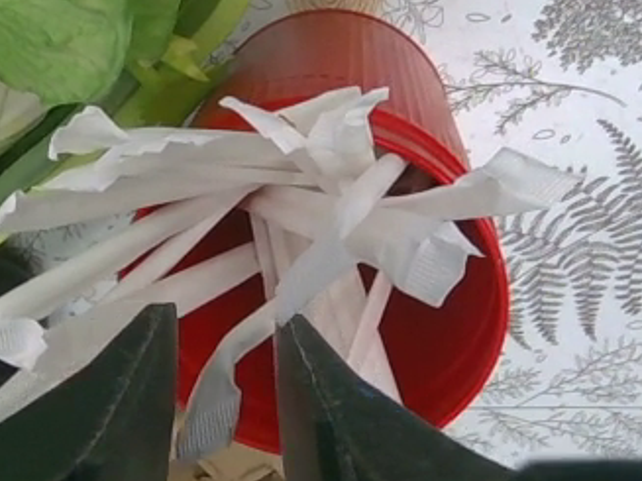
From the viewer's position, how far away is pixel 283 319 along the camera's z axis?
5.65 inches

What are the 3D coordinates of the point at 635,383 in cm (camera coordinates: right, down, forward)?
(15.4, 7.1, 40.0)

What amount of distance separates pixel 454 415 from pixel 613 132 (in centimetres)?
17.3

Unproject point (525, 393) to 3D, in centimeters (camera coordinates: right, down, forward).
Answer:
(10.2, 7.8, 40.5)

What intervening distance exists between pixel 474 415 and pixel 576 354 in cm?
6.1

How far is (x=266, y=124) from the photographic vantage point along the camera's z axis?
0.125 m

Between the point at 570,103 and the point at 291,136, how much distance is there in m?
0.241

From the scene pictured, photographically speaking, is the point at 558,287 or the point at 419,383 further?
the point at 558,287

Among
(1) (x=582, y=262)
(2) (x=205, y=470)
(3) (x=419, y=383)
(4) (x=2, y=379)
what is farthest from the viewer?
(2) (x=205, y=470)

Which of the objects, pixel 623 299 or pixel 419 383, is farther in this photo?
pixel 623 299

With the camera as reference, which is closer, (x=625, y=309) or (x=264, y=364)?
(x=264, y=364)

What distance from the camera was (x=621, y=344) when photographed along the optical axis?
0.390 metres

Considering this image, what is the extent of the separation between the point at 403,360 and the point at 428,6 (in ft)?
0.504

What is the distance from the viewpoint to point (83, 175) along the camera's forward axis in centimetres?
13.5

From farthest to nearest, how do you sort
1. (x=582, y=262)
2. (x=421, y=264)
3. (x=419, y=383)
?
(x=582, y=262) > (x=419, y=383) > (x=421, y=264)

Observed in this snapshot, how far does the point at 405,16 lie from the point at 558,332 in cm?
17.1

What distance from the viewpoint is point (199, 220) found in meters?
0.200

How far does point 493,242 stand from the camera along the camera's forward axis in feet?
0.673

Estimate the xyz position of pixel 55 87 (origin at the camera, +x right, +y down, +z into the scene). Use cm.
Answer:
(-7.1, -4.1, 20.0)

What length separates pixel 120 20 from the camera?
0.580ft

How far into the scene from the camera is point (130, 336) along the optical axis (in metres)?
0.122

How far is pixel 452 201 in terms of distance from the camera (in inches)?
5.47

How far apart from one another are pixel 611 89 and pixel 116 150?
0.260m
